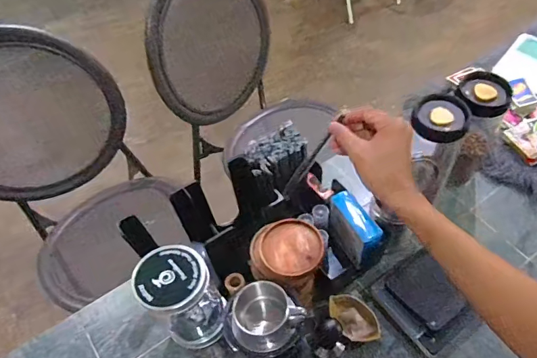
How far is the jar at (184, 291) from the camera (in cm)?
55.8
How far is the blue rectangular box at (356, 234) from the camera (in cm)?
75.3
